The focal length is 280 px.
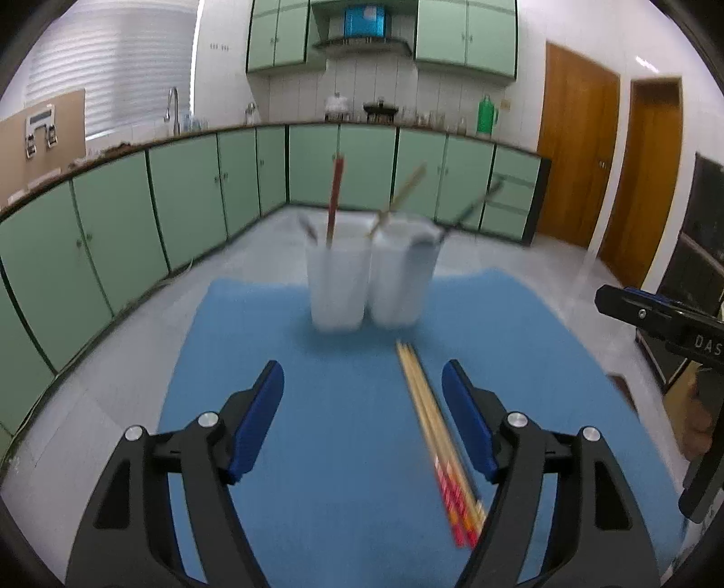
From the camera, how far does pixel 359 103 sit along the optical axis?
7.143 feet

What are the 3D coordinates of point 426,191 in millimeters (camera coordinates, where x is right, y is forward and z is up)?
(482, 1997, 816)

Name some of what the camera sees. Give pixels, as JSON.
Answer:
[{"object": "red stick", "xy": [335, 201]}, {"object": "pale chopstick", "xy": [398, 199]}, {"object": "blue mat", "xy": [281, 407]}]

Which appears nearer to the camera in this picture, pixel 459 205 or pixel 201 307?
pixel 201 307

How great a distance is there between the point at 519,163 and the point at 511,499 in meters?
2.202

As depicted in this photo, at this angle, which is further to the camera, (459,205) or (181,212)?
(459,205)

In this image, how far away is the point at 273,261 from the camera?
151.8 centimetres

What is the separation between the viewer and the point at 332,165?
6.839 feet

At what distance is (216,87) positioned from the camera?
1579 mm

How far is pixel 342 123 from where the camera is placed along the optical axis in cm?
186.5

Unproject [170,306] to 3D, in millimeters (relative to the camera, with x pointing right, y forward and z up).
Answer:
(-939, 1115, -44)

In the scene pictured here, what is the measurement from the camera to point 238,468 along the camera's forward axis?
0.192 feet

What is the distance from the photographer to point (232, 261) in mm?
1493

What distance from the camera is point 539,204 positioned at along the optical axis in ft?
5.749

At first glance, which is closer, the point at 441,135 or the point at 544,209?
the point at 441,135

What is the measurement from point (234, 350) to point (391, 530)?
0.825 ft

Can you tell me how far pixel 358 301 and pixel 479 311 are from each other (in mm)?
190

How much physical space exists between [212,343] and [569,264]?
245.7 cm
